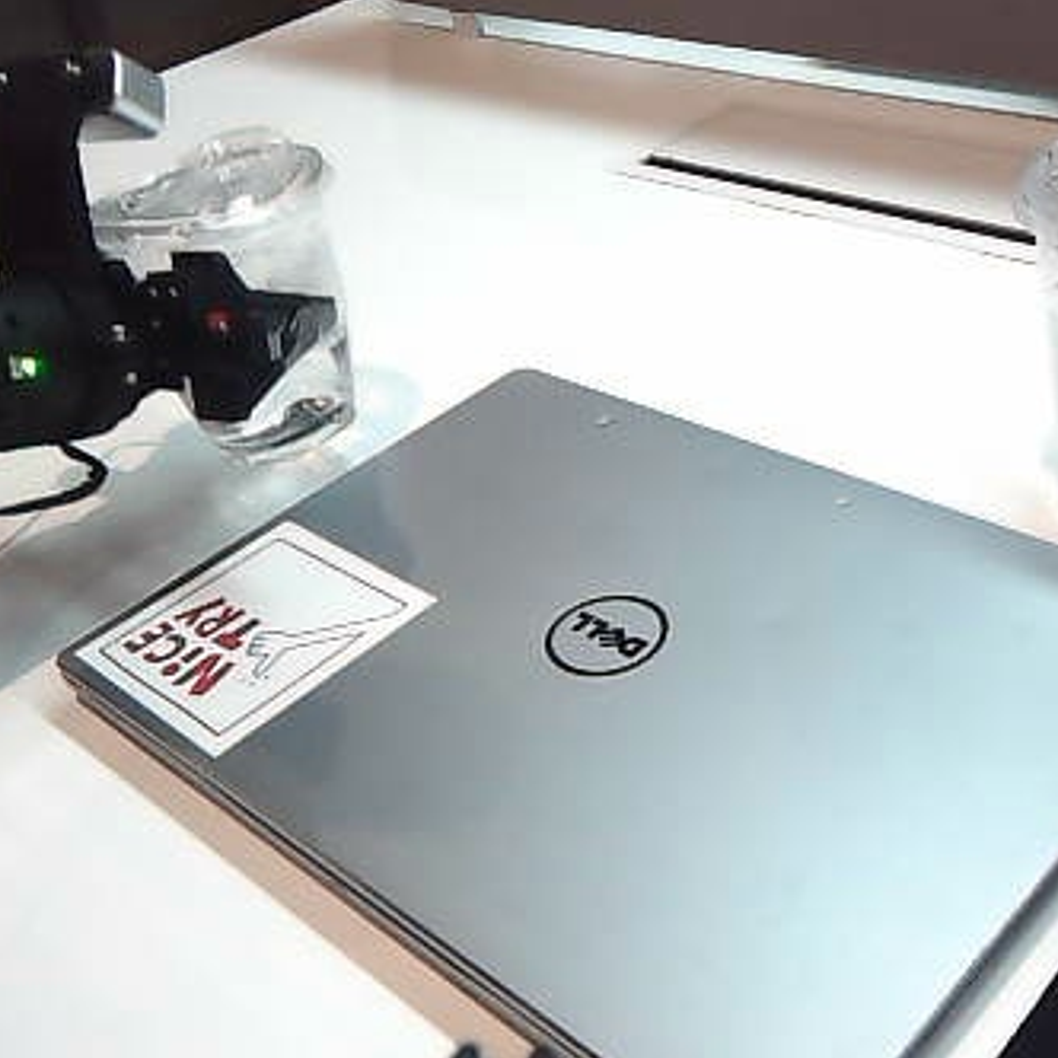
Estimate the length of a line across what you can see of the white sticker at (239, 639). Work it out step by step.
Actual span ≈ 8.9 cm
Endpoints: (142, 706), (358, 558)
Span in pixels = √((358 − 142)² + (706 − 558)²) = 262 px
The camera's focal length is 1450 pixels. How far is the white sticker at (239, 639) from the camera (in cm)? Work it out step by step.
Depth = focal length × actual span / span in pixels = 1450 × 8.9 / 262 = 49.3 cm
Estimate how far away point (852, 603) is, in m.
0.461
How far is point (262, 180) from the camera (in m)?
0.549
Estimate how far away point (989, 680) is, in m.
0.423
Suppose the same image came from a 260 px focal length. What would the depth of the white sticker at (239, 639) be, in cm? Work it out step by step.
Depth = focal length × actual span / span in pixels = 260 × 8.9 / 262 = 8.8 cm
